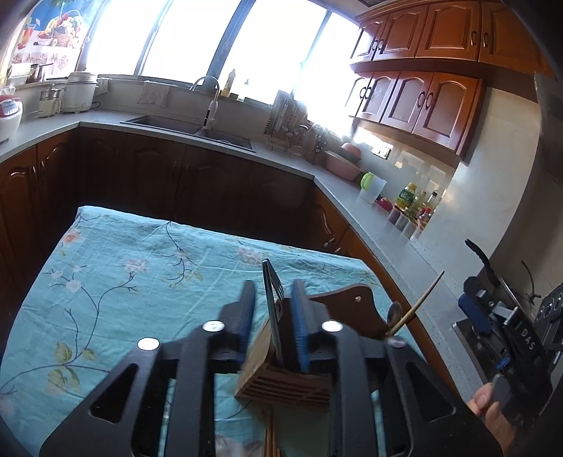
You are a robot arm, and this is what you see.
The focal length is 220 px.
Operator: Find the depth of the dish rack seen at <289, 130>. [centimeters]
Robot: Depth: 133.3 cm.
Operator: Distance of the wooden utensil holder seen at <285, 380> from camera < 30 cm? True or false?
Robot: True.
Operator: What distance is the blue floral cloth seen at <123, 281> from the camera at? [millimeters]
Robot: Roughly 278 mm from the viewpoint.
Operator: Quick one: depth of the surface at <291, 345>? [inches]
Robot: About 5.8 in from the camera.
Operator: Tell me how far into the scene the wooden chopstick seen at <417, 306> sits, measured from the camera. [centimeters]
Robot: Maybe 19.1 cm.
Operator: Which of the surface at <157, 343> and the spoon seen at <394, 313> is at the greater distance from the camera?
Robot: That would be the spoon seen at <394, 313>.
